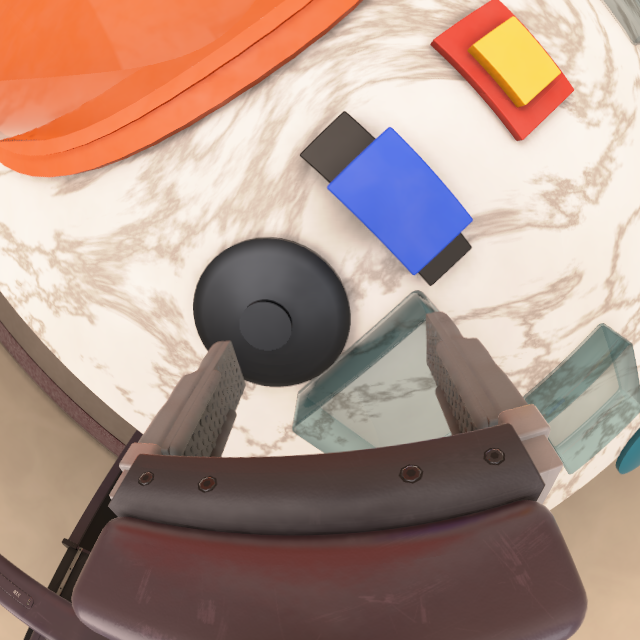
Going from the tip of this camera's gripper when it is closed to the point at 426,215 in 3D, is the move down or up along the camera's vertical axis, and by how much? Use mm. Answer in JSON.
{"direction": "up", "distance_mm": 97}

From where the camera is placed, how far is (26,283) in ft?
1.138

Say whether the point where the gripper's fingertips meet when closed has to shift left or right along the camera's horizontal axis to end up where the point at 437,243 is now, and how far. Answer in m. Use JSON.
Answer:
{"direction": "right", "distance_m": 0.089}

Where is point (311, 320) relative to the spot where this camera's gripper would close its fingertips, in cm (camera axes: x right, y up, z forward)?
(-1.4, 1.5, 17.8)

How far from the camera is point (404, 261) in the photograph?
24.1 centimetres

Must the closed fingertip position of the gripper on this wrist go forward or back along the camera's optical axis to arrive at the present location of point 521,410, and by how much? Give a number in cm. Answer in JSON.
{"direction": "back", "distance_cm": 8.1}

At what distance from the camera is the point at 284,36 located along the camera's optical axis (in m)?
0.213

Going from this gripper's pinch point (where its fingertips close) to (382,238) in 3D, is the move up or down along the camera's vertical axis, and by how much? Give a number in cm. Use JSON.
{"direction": "up", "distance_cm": 7.9}

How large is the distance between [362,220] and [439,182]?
0.069m

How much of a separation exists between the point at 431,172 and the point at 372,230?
0.066 m

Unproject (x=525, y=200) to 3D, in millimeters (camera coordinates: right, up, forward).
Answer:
(231, 134, 283)

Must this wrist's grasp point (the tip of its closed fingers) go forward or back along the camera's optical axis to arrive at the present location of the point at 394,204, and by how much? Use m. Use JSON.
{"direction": "forward", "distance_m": 0.071}

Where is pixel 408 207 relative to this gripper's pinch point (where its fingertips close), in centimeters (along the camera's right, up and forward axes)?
(6.3, 10.2, 7.1)

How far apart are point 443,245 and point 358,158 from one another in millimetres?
95

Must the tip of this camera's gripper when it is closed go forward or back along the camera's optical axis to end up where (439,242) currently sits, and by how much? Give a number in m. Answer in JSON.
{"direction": "forward", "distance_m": 0.080}

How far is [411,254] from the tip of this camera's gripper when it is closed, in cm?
12.9

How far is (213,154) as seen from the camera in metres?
0.281

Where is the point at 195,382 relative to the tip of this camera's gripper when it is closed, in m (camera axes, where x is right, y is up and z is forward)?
(-0.055, -0.009, -0.035)

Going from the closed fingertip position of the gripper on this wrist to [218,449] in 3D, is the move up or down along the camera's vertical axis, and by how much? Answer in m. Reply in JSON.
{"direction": "down", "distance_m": 0.036}

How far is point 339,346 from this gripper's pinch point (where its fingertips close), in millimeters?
196
